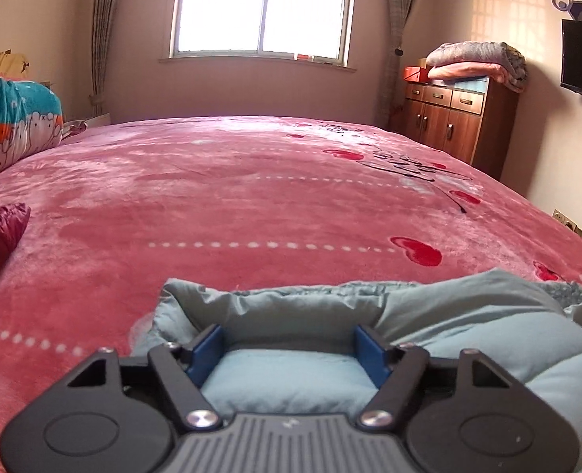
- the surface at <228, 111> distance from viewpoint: 7 ft.
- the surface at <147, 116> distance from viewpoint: 7 ft.
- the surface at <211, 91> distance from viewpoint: 7 ft.
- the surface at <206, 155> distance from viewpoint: 2 ft.
